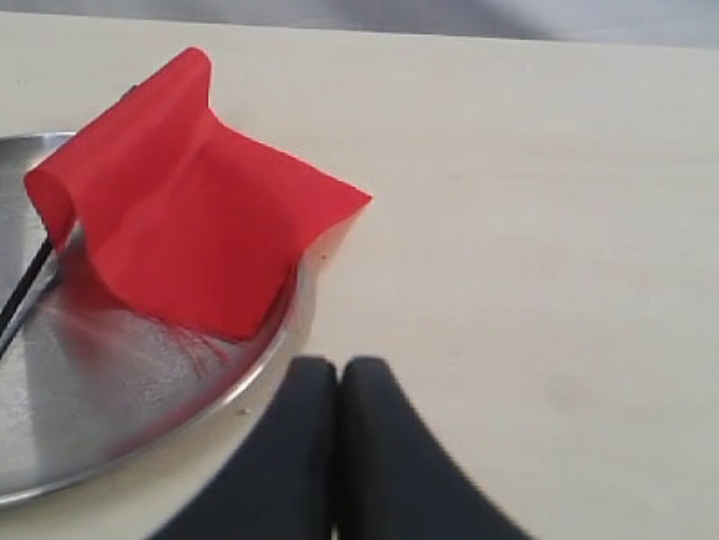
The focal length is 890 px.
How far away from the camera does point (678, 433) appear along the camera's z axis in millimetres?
367

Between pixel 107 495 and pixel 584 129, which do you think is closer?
pixel 107 495

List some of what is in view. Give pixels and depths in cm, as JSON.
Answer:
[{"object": "flag", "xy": [182, 187], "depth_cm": 46.6}]

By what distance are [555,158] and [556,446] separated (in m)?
0.222

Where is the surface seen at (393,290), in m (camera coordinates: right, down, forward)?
(0.016, 0.010, 0.429)

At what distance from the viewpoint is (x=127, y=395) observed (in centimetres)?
36.7

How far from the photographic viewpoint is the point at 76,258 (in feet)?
1.406

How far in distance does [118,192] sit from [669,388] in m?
0.261

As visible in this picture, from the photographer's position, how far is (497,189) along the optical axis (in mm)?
503

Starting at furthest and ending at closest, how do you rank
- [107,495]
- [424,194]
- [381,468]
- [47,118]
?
[47,118], [424,194], [107,495], [381,468]

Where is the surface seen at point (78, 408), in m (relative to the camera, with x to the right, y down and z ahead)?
(-0.113, 0.055, 0.361)

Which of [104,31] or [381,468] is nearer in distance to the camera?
[381,468]

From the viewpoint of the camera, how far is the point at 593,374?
1.282 feet

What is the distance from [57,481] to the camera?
1.062ft

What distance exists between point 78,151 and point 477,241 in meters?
0.203

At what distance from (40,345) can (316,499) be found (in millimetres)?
332

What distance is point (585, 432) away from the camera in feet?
1.199

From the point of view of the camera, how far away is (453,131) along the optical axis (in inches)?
21.81
